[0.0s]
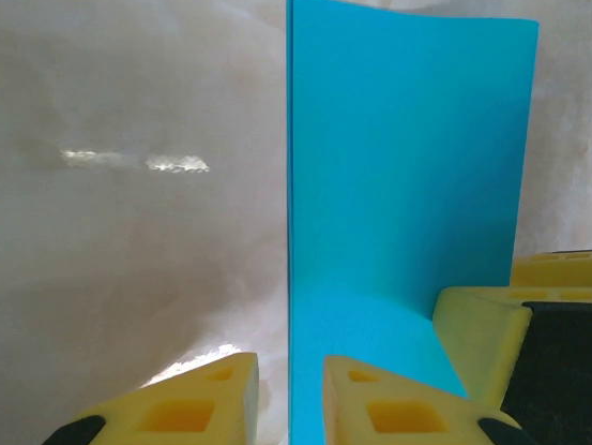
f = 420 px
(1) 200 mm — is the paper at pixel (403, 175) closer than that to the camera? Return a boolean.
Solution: true
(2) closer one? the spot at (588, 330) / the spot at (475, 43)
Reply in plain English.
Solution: The closer one is the spot at (588, 330).
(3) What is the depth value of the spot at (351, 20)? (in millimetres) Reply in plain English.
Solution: It's about 108 mm away.
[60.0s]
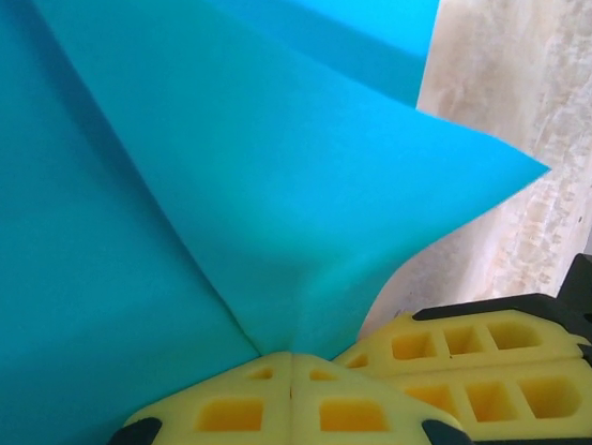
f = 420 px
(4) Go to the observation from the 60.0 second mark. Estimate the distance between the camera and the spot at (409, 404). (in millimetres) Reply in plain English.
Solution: Its depth is about 69 mm.
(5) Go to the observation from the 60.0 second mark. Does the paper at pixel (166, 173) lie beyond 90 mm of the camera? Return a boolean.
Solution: false
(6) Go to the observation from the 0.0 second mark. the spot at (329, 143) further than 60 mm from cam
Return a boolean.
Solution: true
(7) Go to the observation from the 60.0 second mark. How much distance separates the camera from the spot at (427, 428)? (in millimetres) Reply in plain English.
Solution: That's 62 mm.
